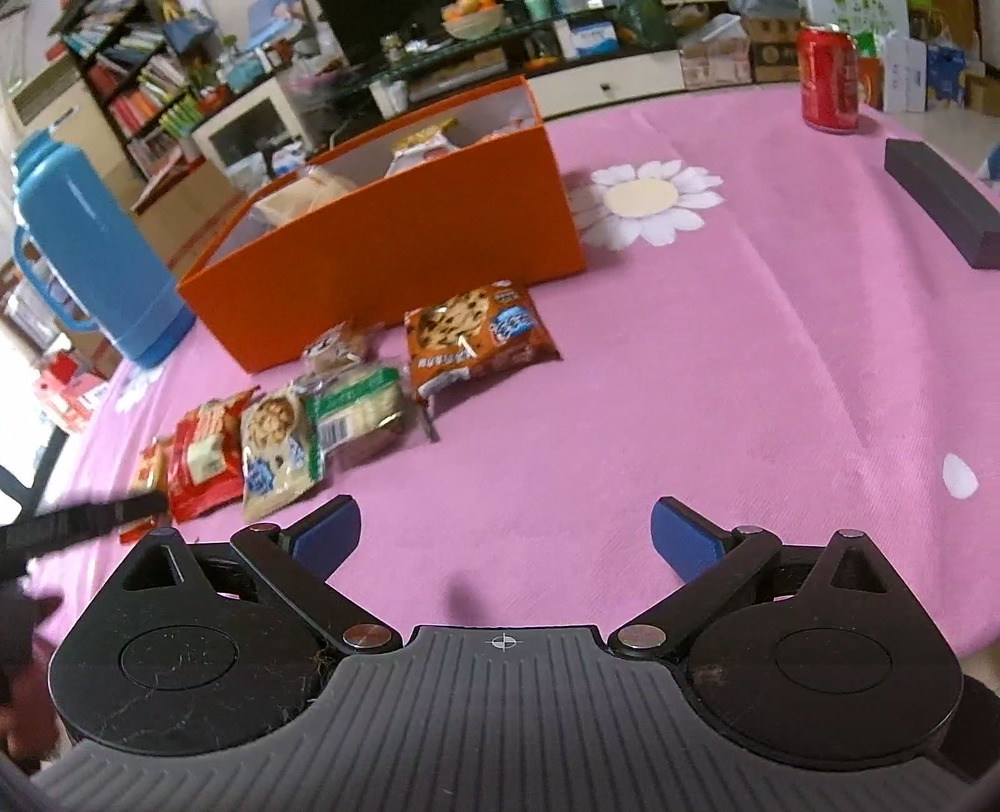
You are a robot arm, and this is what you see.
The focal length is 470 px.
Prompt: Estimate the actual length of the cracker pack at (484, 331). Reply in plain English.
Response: In the real world, the longest dimension of the cracker pack at (484, 331) is about 7.4 cm.

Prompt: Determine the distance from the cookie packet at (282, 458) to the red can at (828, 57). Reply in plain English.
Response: The real-world distance between the cookie packet at (282, 458) and the red can at (828, 57) is approximately 55.7 cm.

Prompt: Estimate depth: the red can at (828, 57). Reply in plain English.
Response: The red can at (828, 57) appears at a camera distance of 27.1 cm.

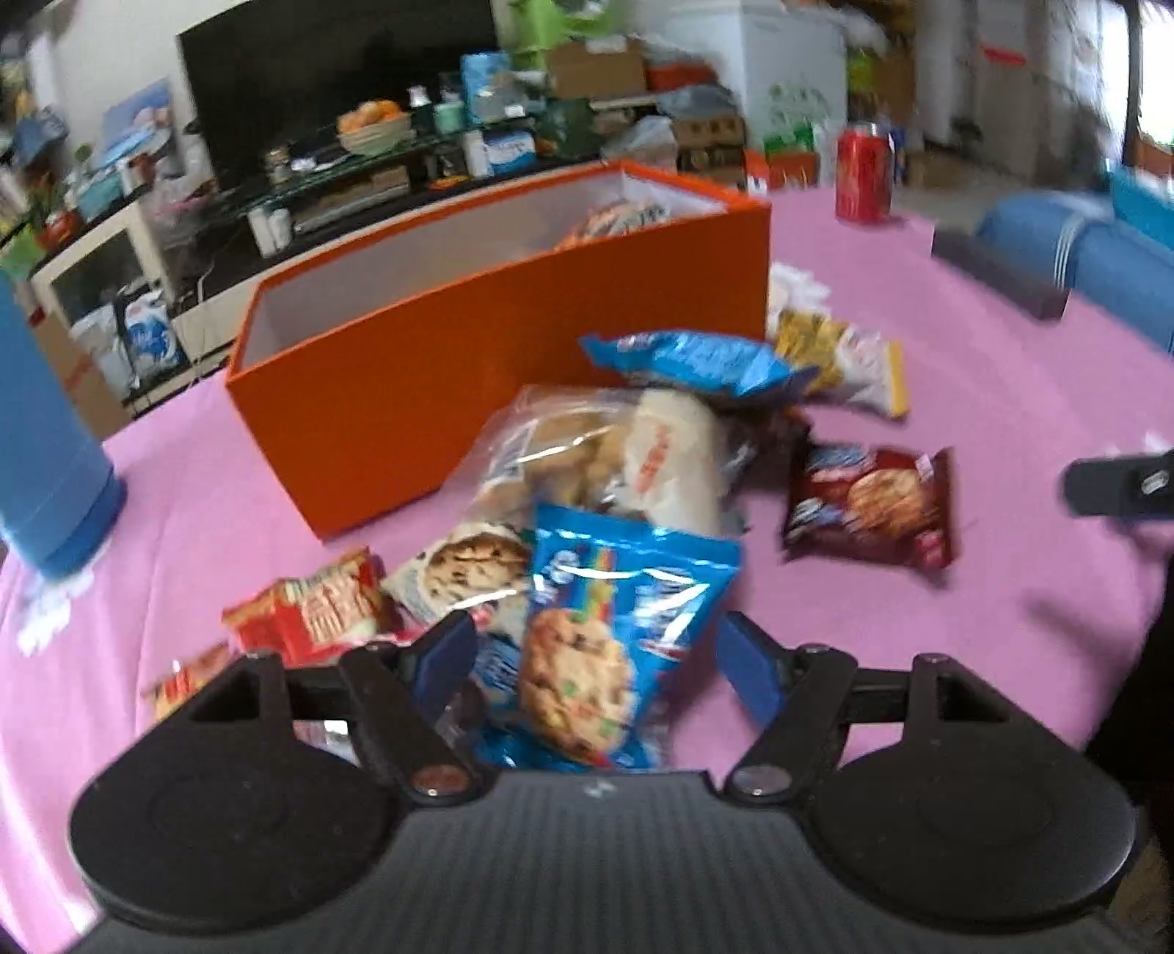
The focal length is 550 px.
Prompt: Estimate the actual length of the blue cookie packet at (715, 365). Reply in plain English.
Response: In the real world, the longest dimension of the blue cookie packet at (715, 365) is about 9.5 cm.

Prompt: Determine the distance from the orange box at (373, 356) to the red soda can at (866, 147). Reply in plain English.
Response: The real-world distance between the orange box at (373, 356) and the red soda can at (866, 147) is approximately 53.1 cm.

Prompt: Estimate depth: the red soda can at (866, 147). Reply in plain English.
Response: The red soda can at (866, 147) appears at a camera distance of 44.5 cm.

